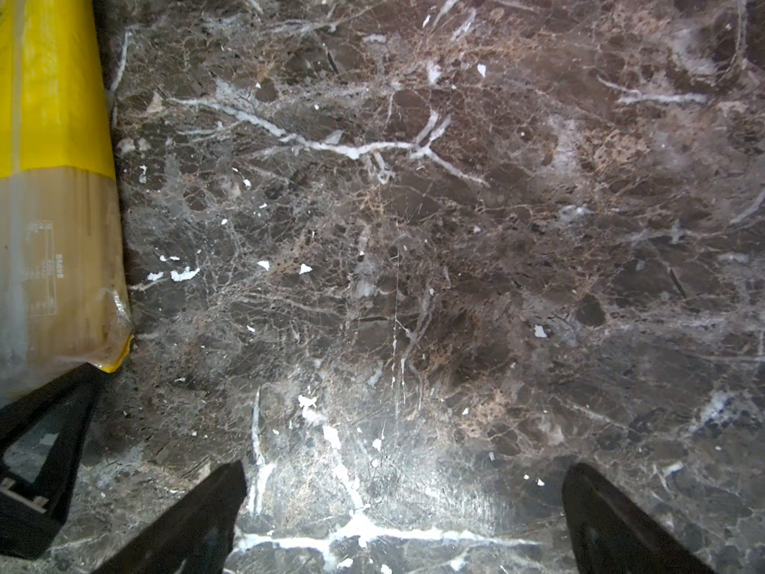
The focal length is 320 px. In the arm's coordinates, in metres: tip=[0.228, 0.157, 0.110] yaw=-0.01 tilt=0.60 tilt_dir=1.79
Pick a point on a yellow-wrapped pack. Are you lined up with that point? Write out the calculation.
Yellow-wrapped pack: pixel (57, 300)
Going straight down, the gripper lands at: (424, 407)
Gap right in the picture ≈ -0.222 m
Gap up in the picture ≈ 0.063 m
Picture right, in the arm's axes = (cos(yaw), sin(yaw)) = (cos(-0.01), sin(-0.01)) = (1.000, -0.010)
Picture up, in the arm's axes = (-sin(yaw), cos(yaw)) = (0.010, 1.000)
Move = gap right × picture right + gap up × picture up = -0.222 × (1.000, -0.010) + 0.063 × (0.010, 1.000) = (-0.221, 0.065) m
New position = tip + move = (0.228, 0.157) + (-0.221, 0.065) = (0.007, 0.222) m
Length of the move = √((-0.221)² + 0.065²) = 0.230 m
Lined up (within 0.02 m)? 0.230 ≥ 0.02, so no
